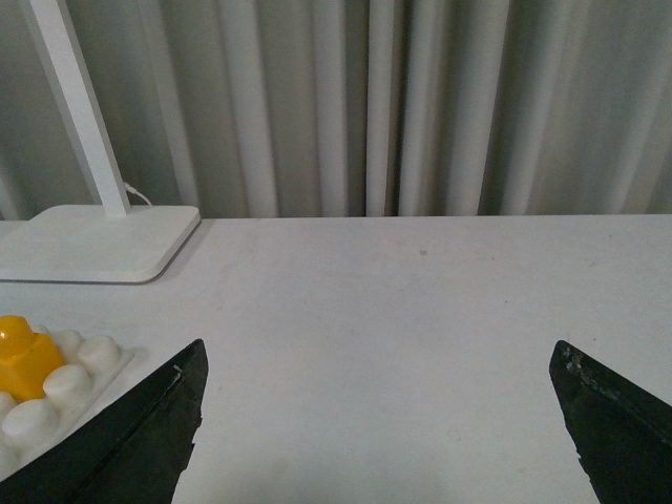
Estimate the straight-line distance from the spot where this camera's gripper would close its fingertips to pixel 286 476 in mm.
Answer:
204

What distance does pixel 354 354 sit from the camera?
1.167ft

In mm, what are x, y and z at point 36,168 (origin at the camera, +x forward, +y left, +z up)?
(610, 442, 131)

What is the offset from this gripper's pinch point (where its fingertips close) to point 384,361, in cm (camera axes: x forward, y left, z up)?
(24.7, -3.2, -6.5)

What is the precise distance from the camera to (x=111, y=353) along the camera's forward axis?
1.061 feet

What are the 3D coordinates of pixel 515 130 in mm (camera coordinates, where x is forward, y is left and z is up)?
(552, -237, 168)

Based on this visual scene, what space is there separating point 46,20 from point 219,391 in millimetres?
410

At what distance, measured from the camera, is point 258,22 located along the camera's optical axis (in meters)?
0.498

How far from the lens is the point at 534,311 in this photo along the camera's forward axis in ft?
1.310

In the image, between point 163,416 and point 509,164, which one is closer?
point 163,416

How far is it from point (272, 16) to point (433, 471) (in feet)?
1.680

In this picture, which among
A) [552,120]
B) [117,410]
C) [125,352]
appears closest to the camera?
[117,410]

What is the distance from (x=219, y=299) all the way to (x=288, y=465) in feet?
0.660

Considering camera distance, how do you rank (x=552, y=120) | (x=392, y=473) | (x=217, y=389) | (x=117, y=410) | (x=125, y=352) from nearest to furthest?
(x=117, y=410) → (x=392, y=473) → (x=217, y=389) → (x=125, y=352) → (x=552, y=120)

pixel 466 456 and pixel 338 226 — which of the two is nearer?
pixel 466 456

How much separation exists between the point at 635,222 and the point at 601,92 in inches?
6.99

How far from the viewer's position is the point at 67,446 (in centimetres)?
6.7

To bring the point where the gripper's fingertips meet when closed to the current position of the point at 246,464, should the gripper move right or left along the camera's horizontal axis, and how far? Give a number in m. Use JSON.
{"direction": "left", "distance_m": 0.067}

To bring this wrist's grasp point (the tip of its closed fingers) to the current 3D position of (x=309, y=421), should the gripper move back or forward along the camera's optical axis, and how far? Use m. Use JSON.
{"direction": "forward", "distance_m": 0.198}

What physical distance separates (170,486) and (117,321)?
361mm

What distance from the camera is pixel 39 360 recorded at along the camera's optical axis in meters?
0.293

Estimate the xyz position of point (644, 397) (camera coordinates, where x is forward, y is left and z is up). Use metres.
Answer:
(0.077, -0.057, -0.026)

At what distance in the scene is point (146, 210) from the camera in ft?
1.873

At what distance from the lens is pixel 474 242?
1.705 feet

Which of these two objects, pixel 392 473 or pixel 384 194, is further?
pixel 384 194

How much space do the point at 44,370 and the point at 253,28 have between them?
0.419 m

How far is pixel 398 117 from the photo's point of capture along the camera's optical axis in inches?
22.19
